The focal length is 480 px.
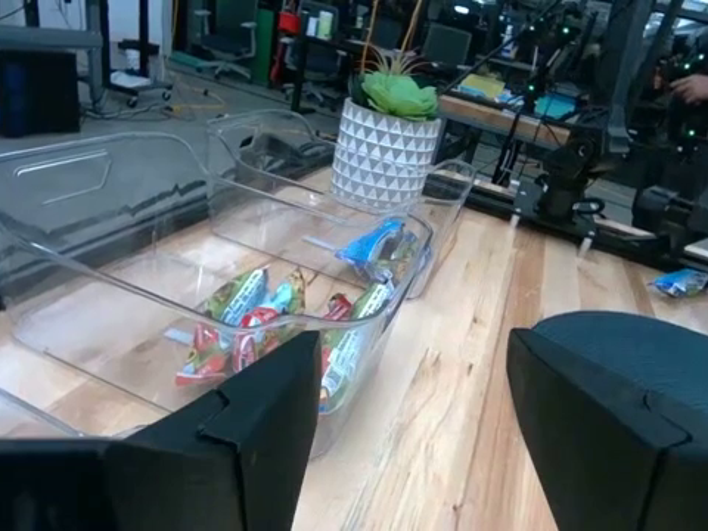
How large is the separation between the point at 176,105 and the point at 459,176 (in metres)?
3.675

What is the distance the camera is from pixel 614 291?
22.41 inches

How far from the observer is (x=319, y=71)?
4.714 m

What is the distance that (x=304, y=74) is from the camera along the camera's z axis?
466.4 centimetres

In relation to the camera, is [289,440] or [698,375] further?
[698,375]

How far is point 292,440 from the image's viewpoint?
0.269 feet

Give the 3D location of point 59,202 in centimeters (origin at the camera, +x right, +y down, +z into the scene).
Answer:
(-20.4, -4.4, 33.9)

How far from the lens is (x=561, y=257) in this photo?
634 mm

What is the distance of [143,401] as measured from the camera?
288 mm

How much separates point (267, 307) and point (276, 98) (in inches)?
191.18

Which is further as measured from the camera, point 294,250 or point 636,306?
point 636,306

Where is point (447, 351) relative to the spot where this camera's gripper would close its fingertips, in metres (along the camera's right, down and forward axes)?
(0.063, 0.052, 0.285)

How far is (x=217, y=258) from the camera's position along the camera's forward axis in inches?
17.83

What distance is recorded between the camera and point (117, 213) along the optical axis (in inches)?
15.38

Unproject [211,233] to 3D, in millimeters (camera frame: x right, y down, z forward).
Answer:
(-145, -32, 495)

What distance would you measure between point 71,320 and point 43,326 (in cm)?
2.3

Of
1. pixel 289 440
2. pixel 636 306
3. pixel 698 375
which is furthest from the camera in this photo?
pixel 636 306

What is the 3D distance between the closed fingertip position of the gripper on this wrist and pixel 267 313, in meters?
0.213

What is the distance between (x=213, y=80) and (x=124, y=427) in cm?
518.9

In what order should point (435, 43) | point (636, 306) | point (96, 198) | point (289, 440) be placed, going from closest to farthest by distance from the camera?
point (289, 440) → point (96, 198) → point (636, 306) → point (435, 43)

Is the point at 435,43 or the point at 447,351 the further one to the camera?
the point at 435,43

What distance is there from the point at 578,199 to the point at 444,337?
1.331 ft

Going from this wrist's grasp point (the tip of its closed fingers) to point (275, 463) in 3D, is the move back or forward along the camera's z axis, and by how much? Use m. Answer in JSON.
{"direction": "back", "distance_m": 0.035}

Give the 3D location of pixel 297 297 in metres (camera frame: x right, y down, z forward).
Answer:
(-0.041, 0.023, 0.353)

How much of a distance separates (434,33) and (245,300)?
4648 mm

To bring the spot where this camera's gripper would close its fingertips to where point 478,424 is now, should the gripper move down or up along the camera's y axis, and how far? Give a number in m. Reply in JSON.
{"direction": "down", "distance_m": 0.090}

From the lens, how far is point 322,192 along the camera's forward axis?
2.140ft
